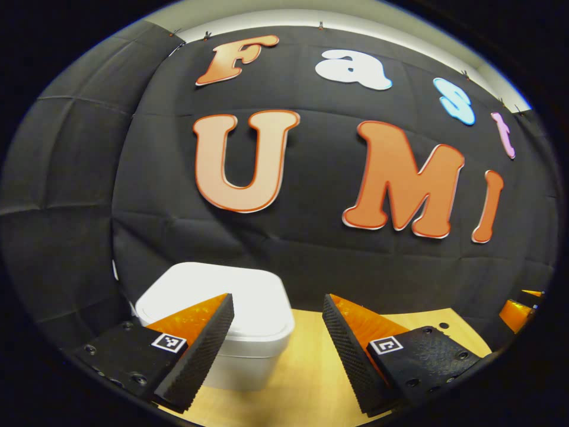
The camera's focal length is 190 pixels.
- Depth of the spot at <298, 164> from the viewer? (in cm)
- That's 47.5 centimeters.
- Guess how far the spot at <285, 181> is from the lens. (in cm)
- Somewhere near 49.0 centimeters.
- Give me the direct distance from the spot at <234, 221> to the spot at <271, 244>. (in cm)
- Roughly 13.6 centimeters.
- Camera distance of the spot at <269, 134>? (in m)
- 0.463 meters, roughly.
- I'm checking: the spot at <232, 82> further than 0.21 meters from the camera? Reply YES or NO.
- YES
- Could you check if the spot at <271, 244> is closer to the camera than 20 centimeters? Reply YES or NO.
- NO
